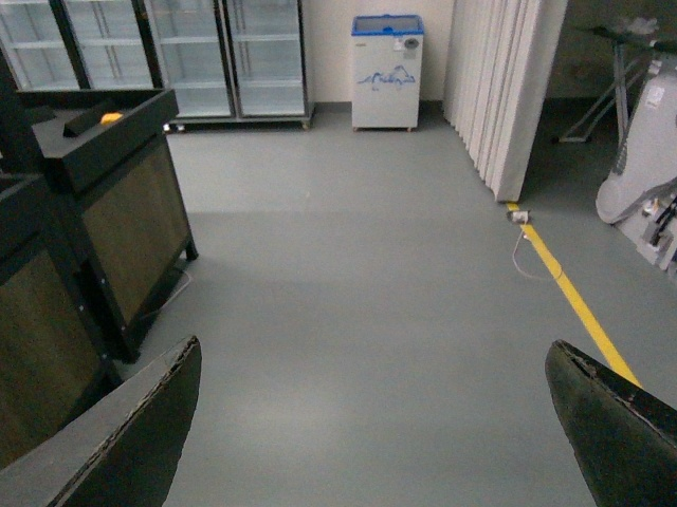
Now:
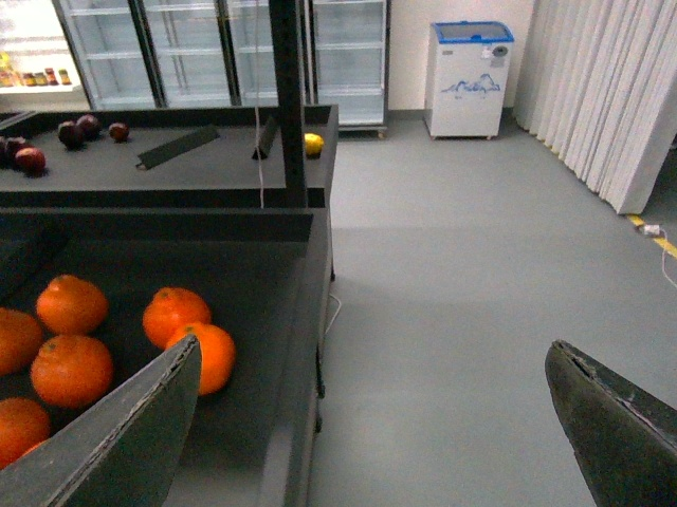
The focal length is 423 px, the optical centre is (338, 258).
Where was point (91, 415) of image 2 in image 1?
on the gripper
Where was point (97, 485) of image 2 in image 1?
on the gripper
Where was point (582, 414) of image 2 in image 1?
on the gripper
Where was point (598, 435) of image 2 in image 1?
on the gripper
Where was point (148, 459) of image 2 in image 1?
on the gripper
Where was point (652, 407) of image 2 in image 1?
on the gripper
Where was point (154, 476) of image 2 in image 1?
on the gripper
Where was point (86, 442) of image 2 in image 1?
on the gripper
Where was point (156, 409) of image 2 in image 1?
on the gripper
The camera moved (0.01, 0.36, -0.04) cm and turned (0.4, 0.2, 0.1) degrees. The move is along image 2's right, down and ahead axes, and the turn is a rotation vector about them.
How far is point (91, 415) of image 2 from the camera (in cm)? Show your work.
In image 1: it moves with the camera, so can't triangulate
Depth: about 7.2 cm
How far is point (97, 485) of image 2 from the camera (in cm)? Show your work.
In image 1: it moves with the camera, so can't triangulate
Depth: about 6.4 cm
